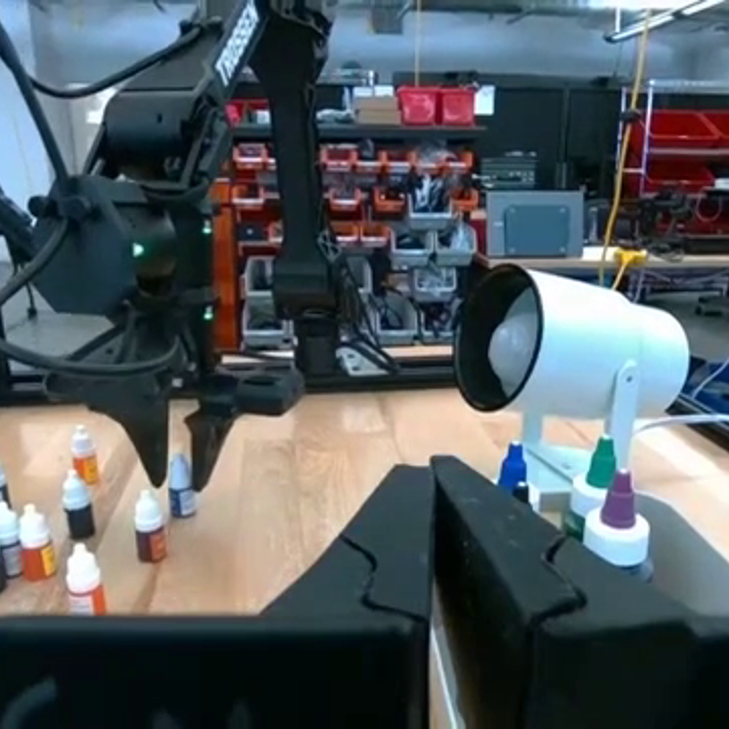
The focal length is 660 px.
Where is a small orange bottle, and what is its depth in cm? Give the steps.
Pixel: (35, 535)
Opposite edges: (31, 504), (40, 581)
Size in the image = √((40 − 31)² + (581 − 504)²) = 78 px
True size ≈ 5.0 cm
Distance from the camera = focal length × true size / size in the image = 660 × 5.0 / 78 = 42.3 cm
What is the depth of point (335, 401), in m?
0.73
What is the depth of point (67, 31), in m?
4.49
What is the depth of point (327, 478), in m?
0.55
